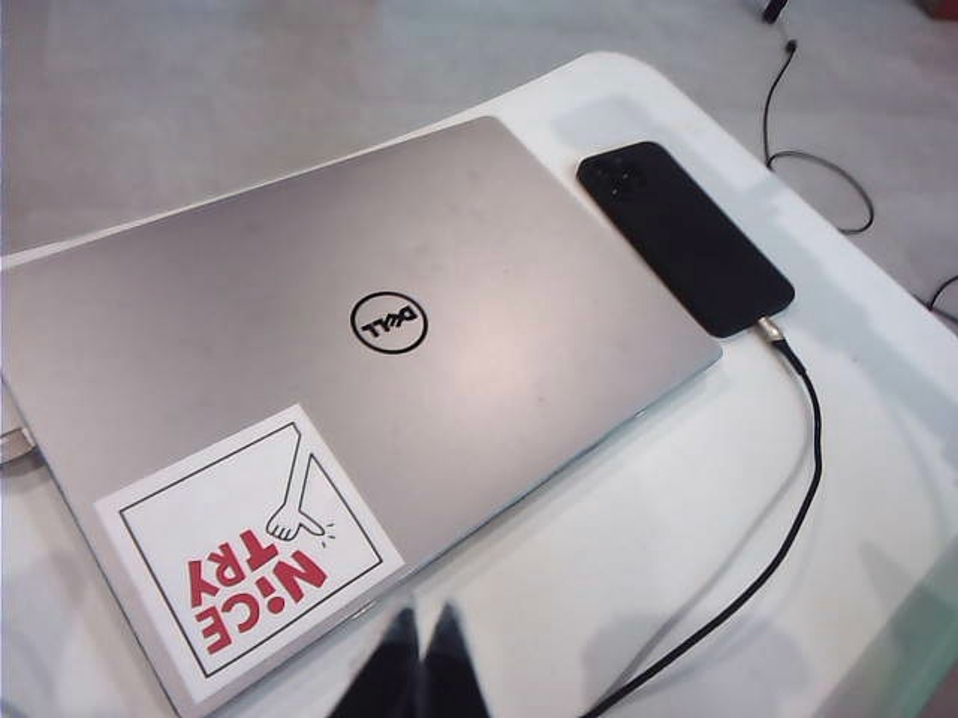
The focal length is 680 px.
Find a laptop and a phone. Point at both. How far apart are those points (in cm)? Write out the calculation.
Laptop: at (288, 385), depth ≈ 32.3 cm
Phone: at (716, 272), depth ≈ 44.9 cm
Gap across the image ≈ 25.4 cm
Depth gap = 44.9 − 32.3 = 12.6 cm
Straight-line distance = √(gap across the image² + depth gap²) = √(25.4² + 12.6²) = 28.4 cm
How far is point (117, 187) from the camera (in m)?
1.240
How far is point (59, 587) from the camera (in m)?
0.272
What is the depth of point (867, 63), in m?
2.110
